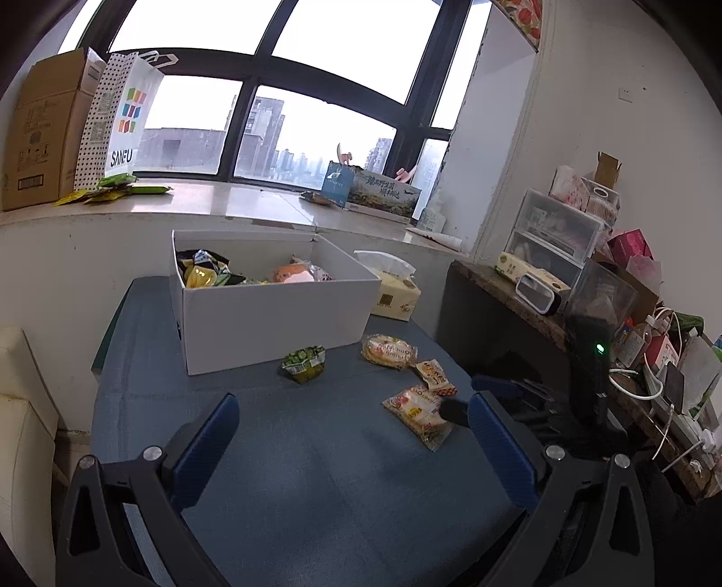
Q1. Does the green packet at pixel x=307, y=363 measure narrower than 10 cm? (yes/no)
A1. Yes

Q2. For horizontal centring in the photo, must the white box at pixel x=229, y=327 travel left or right?
A2. Right

Q3. Relative to the white box at pixel x=229, y=327, how far left/right, up/down and forward/back is the green packet at pixel x=307, y=363, using the camera's directions? (Unit: centimeters)
A3. Right: 8.4 cm, then down: 4.8 cm, then forward: 4.7 cm

